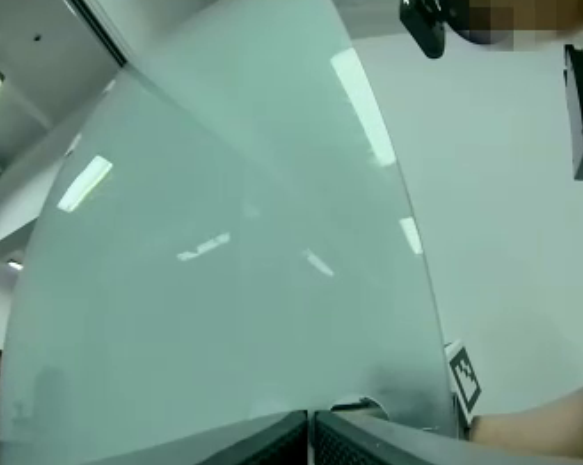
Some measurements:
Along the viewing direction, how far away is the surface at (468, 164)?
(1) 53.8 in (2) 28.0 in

2

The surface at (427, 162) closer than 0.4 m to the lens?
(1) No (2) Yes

1

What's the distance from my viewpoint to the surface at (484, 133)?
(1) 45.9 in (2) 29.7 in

2

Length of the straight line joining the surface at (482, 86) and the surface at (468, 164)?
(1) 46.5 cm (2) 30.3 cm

1

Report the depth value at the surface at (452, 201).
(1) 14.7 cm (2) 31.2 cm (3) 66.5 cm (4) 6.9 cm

3

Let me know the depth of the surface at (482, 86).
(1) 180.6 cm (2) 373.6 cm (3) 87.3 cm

3

